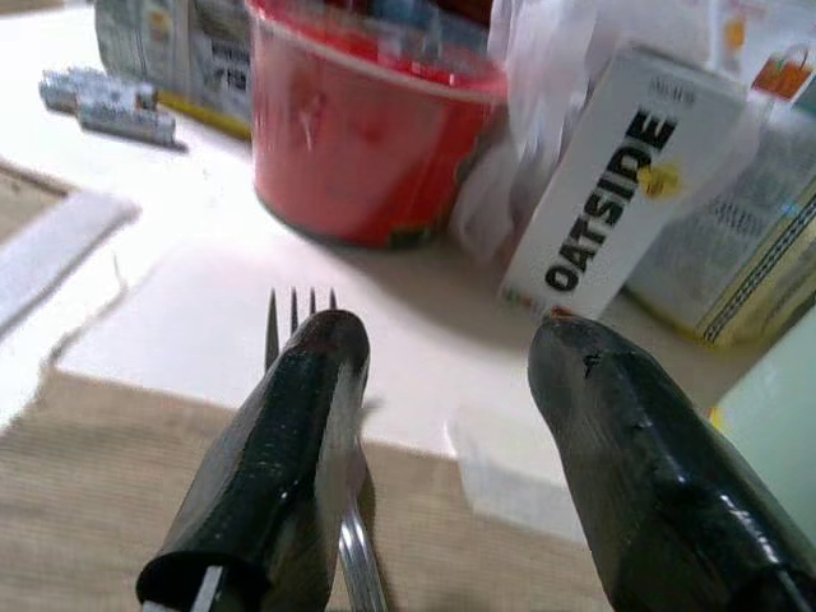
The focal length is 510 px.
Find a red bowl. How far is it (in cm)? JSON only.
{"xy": [364, 142], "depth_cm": 21.3}
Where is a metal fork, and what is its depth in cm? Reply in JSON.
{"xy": [272, 339], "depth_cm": 18.0}
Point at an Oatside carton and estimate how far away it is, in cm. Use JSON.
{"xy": [613, 205], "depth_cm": 19.7}
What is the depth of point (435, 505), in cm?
14.4
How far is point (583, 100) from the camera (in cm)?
18.5
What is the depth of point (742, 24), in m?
0.228
